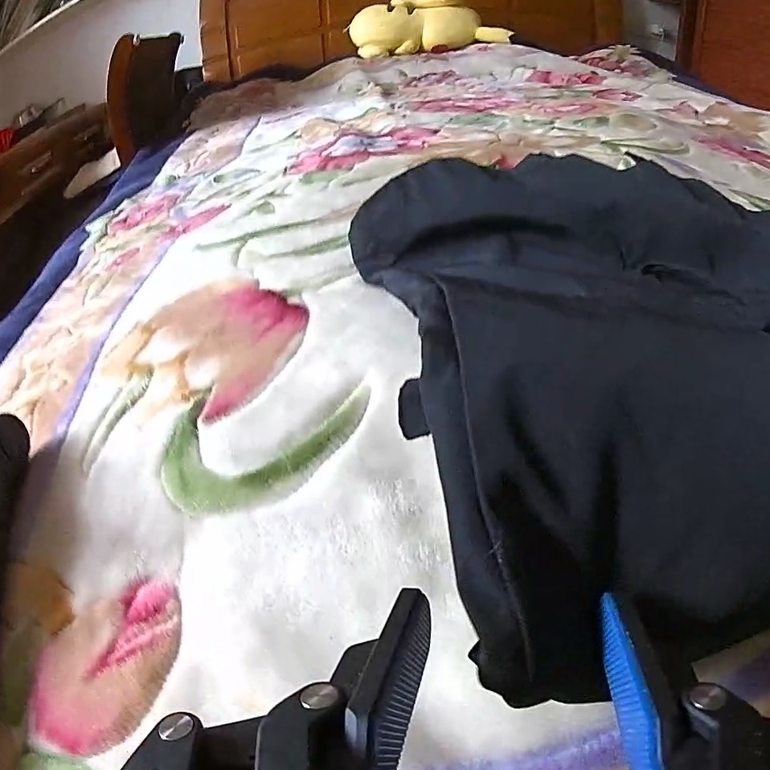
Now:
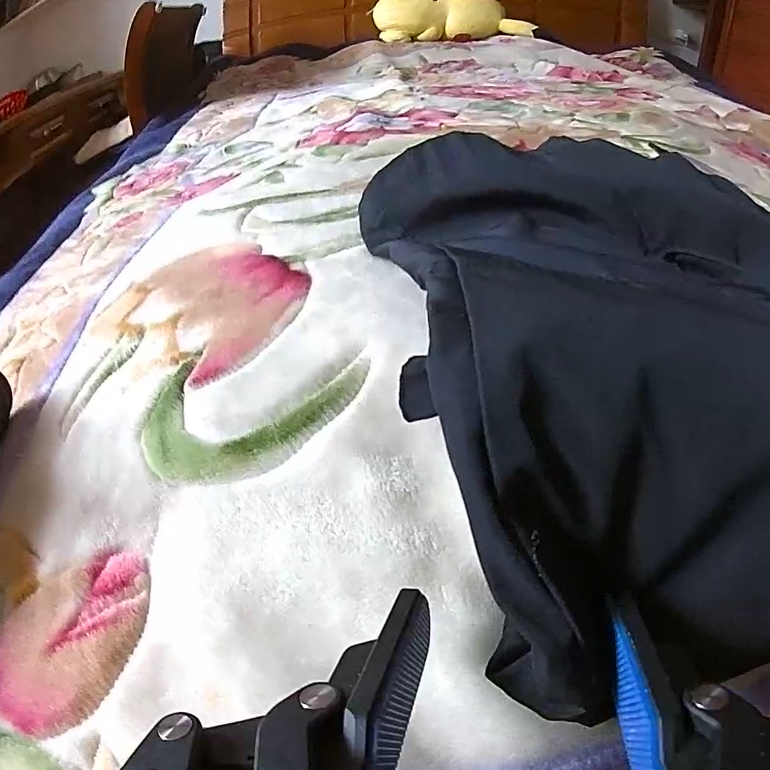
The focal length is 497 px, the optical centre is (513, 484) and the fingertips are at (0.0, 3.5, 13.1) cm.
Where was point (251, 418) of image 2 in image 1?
[264, 451]
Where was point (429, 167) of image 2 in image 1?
[413, 197]
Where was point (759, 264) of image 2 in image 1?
[733, 269]
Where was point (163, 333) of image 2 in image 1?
[172, 372]
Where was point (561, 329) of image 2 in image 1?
[542, 349]
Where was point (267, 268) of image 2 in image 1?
[266, 302]
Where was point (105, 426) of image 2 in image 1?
[126, 464]
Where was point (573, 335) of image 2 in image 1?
[554, 353]
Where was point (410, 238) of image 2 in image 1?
[401, 265]
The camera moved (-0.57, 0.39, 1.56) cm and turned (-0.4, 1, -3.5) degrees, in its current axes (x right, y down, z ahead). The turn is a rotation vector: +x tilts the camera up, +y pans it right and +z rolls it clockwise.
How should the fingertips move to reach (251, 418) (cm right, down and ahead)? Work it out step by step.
Match in image 1: (264, 451)
Lens distortion: too large to triangulate
Estimated depth ≈ 17.7 cm
Right of the camera ≈ -10.4 cm
Down from the camera ≈ -2.6 cm
Offset = (right, down, depth) − fingertips = (-10.4, -2.6, 17.7) − (0.0, 3.5, 13.1) = (-10.4, -6.1, 4.6) cm
Would the fingertips close on that exact spot? no
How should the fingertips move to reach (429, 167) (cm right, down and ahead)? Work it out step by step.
Match in image 1: (413, 197)
Lens distortion: too large to triangulate
Estimated depth ≈ 23.4 cm
Right of the camera ≈ -4.7 cm
Down from the camera ≈ -17.7 cm
Offset = (right, down, depth) − fingertips = (-4.7, -17.7, 23.4) − (0.0, 3.5, 13.1) = (-4.7, -21.2, 10.3) cm
Would the fingertips close on that exact spot? no
